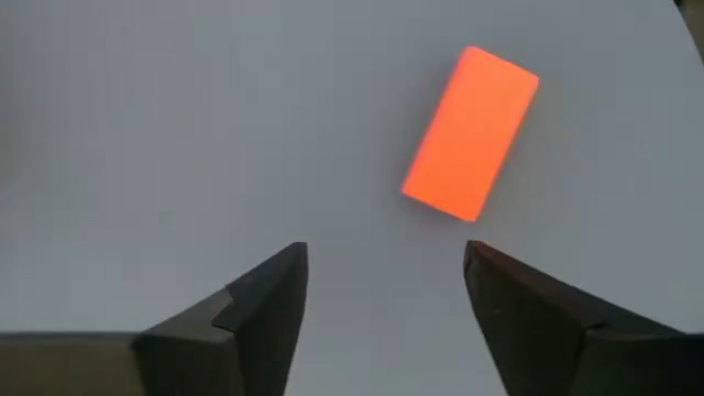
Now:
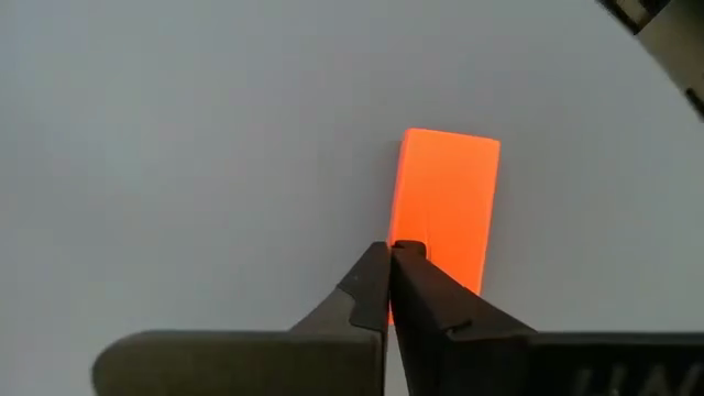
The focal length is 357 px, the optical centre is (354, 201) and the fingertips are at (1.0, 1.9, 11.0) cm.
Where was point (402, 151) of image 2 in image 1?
[452, 74]
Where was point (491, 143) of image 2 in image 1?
[531, 78]
